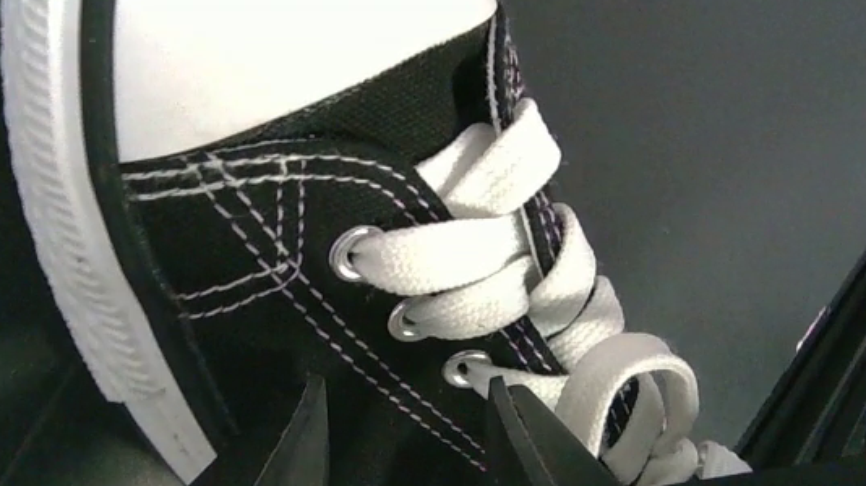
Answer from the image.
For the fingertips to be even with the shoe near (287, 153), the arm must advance 0.8 centimetres.
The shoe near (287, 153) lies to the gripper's left.
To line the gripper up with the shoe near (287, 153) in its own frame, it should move 1.6 centimetres to the left and 4.0 centimetres up.
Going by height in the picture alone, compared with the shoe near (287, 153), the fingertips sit lower.
